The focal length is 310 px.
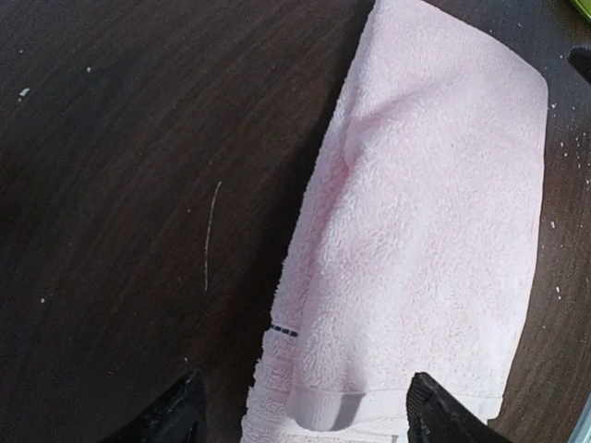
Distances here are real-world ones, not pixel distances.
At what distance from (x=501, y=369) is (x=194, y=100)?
0.786 ft

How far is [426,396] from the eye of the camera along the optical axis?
0.08 meters

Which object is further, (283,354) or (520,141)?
(520,141)

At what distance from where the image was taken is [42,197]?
135 mm

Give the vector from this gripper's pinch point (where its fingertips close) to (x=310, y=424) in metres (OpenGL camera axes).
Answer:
(0.002, -0.025, -0.016)

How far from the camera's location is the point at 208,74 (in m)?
0.16

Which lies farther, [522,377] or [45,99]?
[522,377]

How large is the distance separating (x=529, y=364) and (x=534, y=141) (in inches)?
6.34

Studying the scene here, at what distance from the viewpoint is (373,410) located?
116 mm

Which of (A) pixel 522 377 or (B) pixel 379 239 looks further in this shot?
(A) pixel 522 377

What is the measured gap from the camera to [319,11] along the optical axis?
179mm

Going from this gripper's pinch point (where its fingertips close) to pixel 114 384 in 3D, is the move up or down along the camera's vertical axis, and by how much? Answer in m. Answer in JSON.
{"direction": "down", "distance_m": 0.028}

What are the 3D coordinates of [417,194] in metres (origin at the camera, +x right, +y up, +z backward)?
(0.054, 0.017, -0.139)

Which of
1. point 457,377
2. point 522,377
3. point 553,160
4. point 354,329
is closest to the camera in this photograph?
point 354,329

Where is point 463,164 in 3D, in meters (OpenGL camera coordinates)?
(0.091, 0.038, -0.159)

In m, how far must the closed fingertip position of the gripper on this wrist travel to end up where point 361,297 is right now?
0.04

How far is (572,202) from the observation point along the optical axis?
197 millimetres

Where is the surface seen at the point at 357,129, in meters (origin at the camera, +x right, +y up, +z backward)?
(0.027, 0.050, -0.146)

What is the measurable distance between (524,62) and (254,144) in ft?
0.73

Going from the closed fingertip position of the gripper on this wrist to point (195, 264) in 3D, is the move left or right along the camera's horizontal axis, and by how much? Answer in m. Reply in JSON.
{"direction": "left", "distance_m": 0.054}

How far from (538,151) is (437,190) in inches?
4.47

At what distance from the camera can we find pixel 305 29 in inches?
6.89

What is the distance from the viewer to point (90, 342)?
0.427 feet

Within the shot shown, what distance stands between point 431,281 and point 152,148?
160 millimetres

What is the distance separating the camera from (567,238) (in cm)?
19.0

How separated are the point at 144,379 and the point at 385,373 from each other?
118 millimetres

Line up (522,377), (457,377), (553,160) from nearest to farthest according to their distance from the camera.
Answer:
(457,377) → (522,377) → (553,160)
